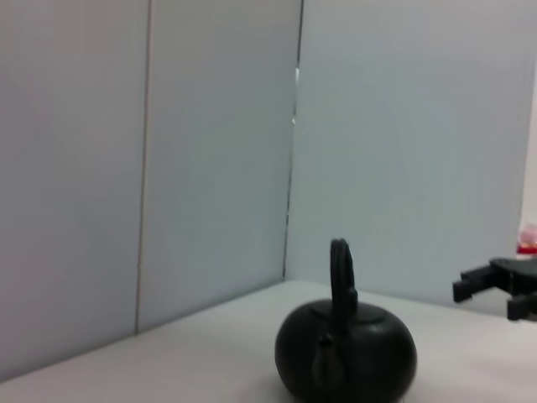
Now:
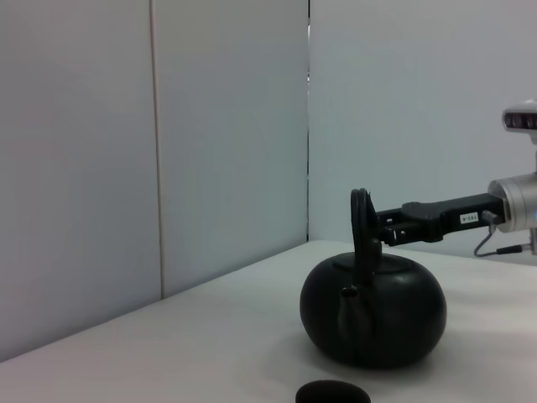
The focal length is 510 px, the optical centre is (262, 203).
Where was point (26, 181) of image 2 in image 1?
[11, 212]
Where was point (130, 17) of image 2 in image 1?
[126, 56]
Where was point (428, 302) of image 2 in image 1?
[400, 353]
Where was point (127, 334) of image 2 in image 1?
[100, 370]
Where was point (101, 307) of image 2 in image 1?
[74, 341]
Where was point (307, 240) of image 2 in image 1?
[283, 278]
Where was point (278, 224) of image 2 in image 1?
[256, 262]
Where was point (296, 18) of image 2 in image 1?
[285, 64]
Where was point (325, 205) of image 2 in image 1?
[304, 244]
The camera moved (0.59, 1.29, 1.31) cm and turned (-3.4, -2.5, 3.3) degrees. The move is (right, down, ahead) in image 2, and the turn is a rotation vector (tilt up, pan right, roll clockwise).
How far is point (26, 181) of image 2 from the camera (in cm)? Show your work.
Match in image 1: (11, 212)
Lens distortion: small
Corrected for the turn = (11, 212) rotated by (3.4, 2.5, -3.3) degrees = (38, 195)
Shift in y = 195 - 181 = 14 px
Pixels from centre = 195 - 203 = -8 px
Depth = (focal length * move down - pixels from centre * move ahead) / shift = (510 * 1.29 - (-8) * 1.31) / 14 = (657.9 - (-10.48)) / 14 = 668.38 / 14 = 47.7 cm
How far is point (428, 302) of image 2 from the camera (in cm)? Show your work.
Match in image 1: (400, 353)
Lens distortion: small
Corrected for the turn = (400, 353) rotated by (3.4, 2.5, -3.3) degrees = (429, 314)
Shift in y = 314 - 302 = 12 px
Pixels from centre = 314 - 203 = 111 px
Depth = (focal length * move down - pixels from centre * move ahead) / shift = (510 * 1.29 - 111 * 1.31) / 12 = (657.9 - 145.41) / 12 = 512.49 / 12 = 42.7 cm
